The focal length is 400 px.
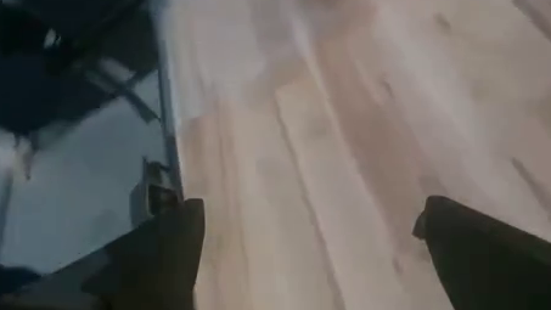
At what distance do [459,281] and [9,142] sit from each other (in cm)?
268.6

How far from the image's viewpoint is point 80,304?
5.3cm

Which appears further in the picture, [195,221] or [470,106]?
[470,106]

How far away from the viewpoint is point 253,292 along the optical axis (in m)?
0.345

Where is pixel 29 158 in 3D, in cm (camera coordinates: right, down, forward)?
(-131.3, 1.9, 209.4)

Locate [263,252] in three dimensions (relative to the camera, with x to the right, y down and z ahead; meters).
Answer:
(-0.011, 0.087, 0.356)

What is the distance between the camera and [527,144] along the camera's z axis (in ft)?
0.902

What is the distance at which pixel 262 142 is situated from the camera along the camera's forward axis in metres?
0.406

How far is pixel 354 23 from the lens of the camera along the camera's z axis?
0.402m

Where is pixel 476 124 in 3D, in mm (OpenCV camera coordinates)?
(152, -23, 299)

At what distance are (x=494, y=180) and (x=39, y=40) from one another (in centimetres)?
73.6

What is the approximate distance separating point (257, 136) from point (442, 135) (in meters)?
0.182

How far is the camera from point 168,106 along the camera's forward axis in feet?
1.690

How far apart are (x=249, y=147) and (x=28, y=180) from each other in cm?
202.7

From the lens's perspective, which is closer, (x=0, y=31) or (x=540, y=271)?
(x=540, y=271)

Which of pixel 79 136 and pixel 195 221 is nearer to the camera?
pixel 195 221

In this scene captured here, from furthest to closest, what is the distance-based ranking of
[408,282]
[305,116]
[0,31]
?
[0,31] → [305,116] → [408,282]

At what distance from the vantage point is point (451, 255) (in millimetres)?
93

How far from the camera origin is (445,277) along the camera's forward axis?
96 millimetres

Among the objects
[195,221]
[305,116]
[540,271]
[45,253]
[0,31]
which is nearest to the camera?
[540,271]

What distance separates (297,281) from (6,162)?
2.383 m

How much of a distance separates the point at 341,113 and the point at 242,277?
0.572 ft

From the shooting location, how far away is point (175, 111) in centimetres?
50.4
